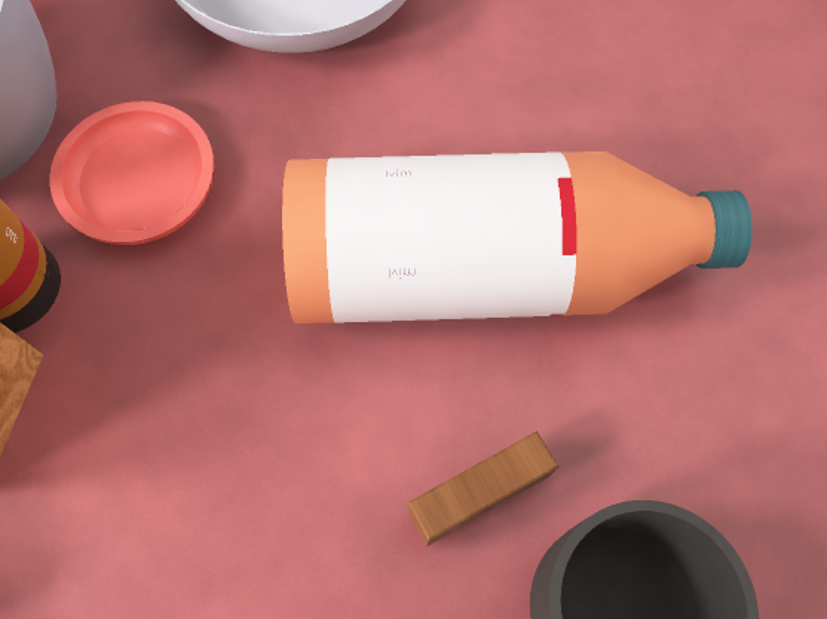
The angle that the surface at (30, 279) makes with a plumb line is 0 degrees.
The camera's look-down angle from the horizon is 69 degrees.
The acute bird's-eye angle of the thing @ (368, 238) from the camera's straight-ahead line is 86 degrees.
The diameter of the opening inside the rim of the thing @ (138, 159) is 6 centimetres.
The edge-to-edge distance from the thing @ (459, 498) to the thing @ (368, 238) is 4 centimetres.
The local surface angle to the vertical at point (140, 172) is 90 degrees.
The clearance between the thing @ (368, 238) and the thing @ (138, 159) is 4 centimetres.
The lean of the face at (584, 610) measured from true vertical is 90 degrees.
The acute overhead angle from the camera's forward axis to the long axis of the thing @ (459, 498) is 60 degrees.
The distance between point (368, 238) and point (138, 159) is 14 centimetres.
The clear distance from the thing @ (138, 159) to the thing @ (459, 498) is 15 centimetres.
